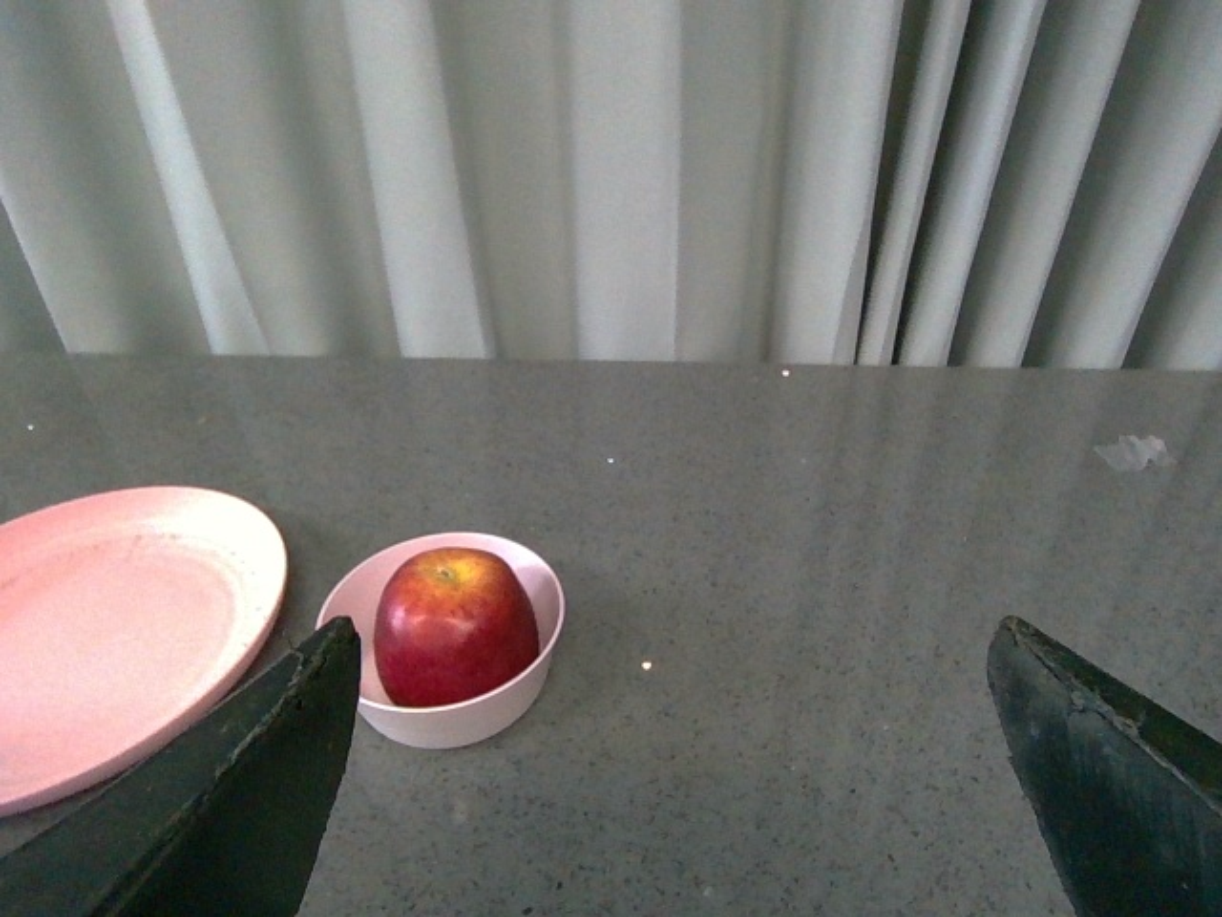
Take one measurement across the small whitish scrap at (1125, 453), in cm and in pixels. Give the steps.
True size ≈ 5.6 cm
Edge pixels: (1098, 453), (1169, 453)
Apparent size = 1169 − 1098 = 71 px
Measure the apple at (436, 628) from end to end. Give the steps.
True size ≈ 7.5 cm
Edge pixels: (374, 649), (528, 598)
Apparent size = √((528 − 374)² + (649 − 598)²) = 162 px
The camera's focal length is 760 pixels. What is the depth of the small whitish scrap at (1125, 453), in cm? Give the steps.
Distance = focal length × true size ÷ apparent size = 760 × 5.6 ÷ 71 = 59.9 cm
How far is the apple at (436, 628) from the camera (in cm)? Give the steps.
Distance = focal length × true size ÷ apparent size = 760 × 7.5 ÷ 162 = 35.2 cm
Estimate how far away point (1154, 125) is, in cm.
58.6
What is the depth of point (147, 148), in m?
0.65
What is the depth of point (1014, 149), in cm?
60.3
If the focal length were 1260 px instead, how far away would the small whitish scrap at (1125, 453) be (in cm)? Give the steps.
Distance = focal length × true size ÷ apparent size = 1260 × 5.6 ÷ 71 = 99.4 cm
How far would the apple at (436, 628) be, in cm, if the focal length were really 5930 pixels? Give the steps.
Distance = focal length × true size ÷ apparent size = 5930 × 7.5 ÷ 162 = 274.5 cm
